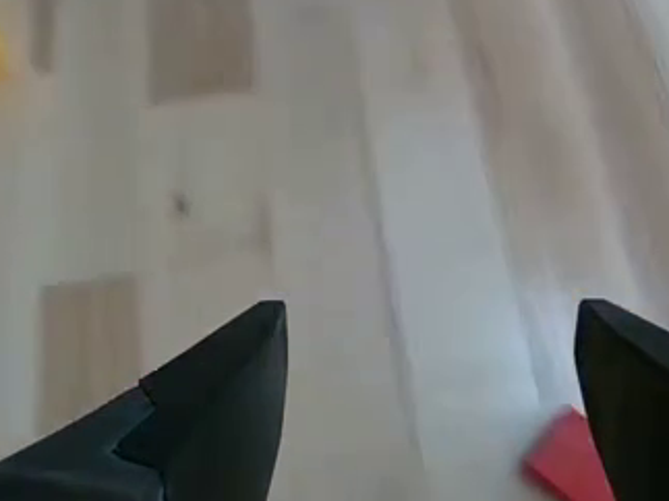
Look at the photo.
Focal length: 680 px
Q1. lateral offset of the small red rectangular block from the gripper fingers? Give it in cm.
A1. 5.2 to the right

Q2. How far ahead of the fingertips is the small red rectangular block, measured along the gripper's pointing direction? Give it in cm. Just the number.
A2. 7.2

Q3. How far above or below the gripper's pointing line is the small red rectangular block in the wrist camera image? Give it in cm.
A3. 9.1 down

